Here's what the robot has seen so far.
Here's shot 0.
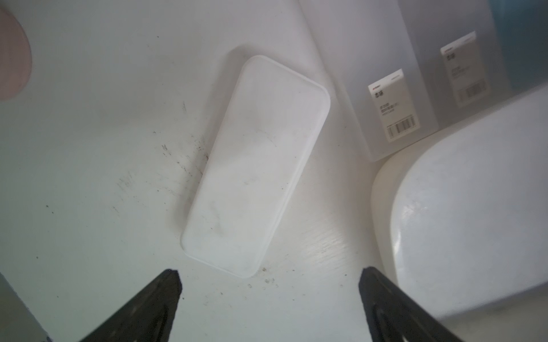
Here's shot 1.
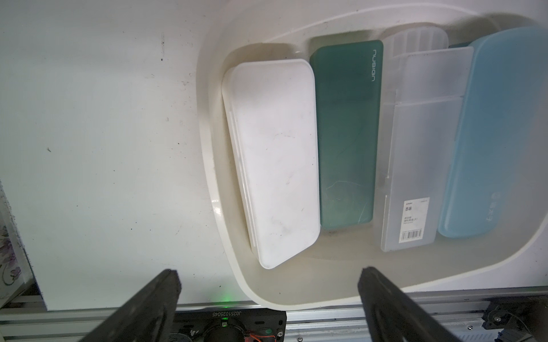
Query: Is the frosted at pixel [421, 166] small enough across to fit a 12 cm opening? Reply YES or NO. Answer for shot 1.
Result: YES
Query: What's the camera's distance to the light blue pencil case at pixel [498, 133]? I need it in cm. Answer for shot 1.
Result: 20.9 cm
